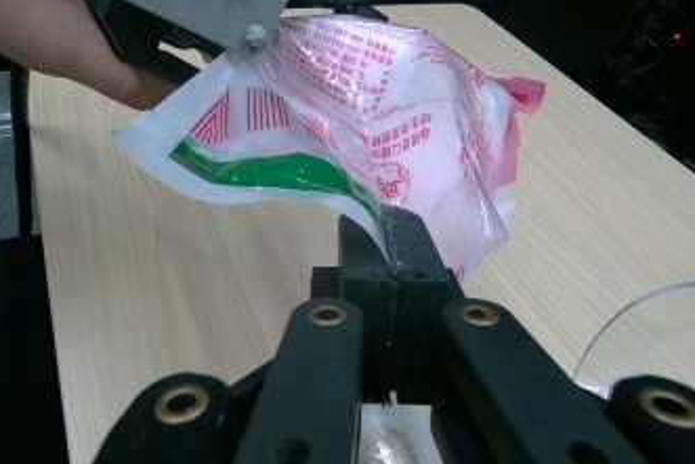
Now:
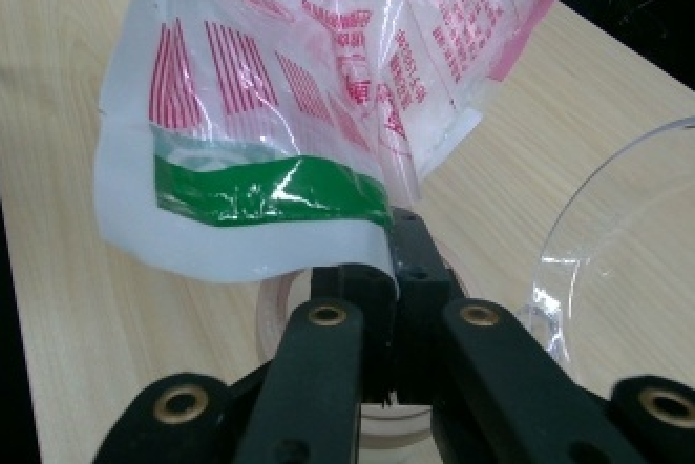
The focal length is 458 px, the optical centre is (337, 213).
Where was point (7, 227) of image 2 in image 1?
[50, 289]
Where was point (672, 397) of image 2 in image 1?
on the gripper
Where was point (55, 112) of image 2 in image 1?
[98, 172]
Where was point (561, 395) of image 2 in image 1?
on the gripper
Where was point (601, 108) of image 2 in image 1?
[611, 189]
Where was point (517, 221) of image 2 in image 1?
[533, 303]
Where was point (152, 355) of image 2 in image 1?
hidden
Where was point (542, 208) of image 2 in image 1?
[557, 291]
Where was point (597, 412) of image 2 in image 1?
on the gripper
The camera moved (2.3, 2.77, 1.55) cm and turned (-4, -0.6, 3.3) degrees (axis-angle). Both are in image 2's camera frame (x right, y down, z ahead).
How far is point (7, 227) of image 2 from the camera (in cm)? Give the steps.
In image 1: (50, 289)
Lens distortion: small
With the camera's turn undone = (50, 289) rotated by (4, 0.6, -3.3) degrees = (63, 272)
Shift in x = 63 − 7 = 56 px
Pixels from centre = 63 − 337 = -274 px
Depth = (focal length × move right − pixels from centre × move ahead) ÷ shift = (458 × 2.3 − (-274) × 1.55) ÷ 56 = (1053.4 − (-424.7)) ÷ 56 = 1478.1 ÷ 56 = 26.4 cm
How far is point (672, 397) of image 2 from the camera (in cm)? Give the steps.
In image 1: it moves with the camera, so can't triangulate
Depth ≈ 5.9 cm
